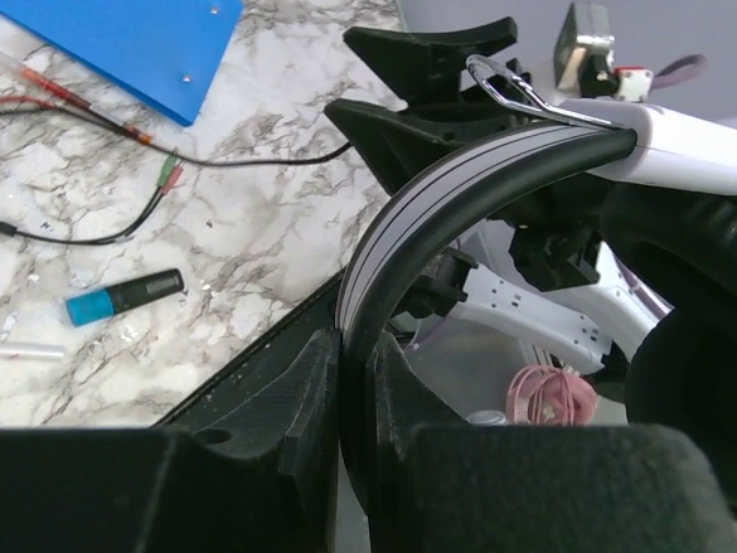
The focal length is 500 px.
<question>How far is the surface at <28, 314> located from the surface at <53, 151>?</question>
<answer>approximately 14.5 cm</answer>
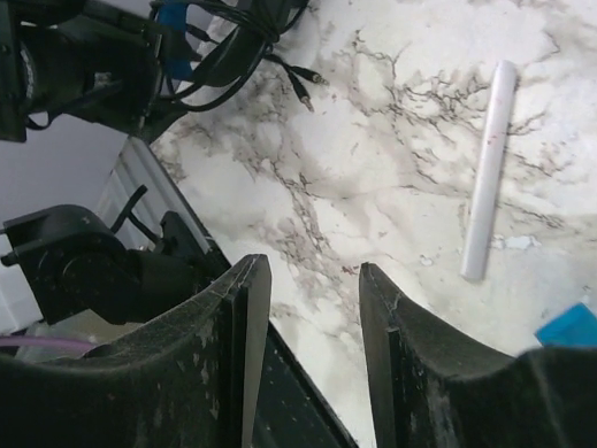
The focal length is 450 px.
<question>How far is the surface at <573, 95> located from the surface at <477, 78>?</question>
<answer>approximately 5.8 cm</answer>
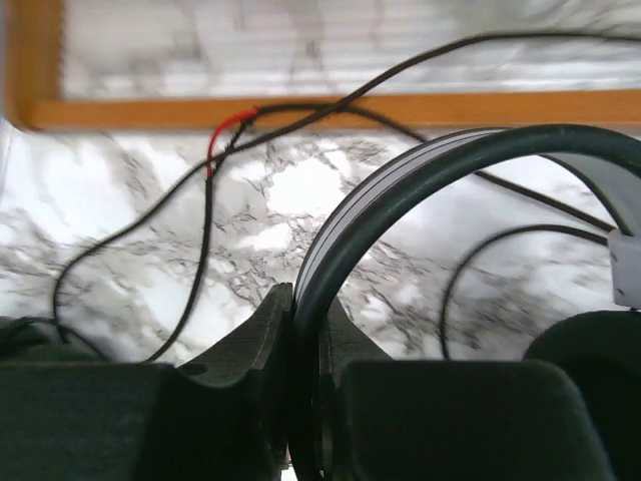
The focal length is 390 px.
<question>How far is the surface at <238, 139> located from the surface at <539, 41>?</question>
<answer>approximately 20.3 cm</answer>
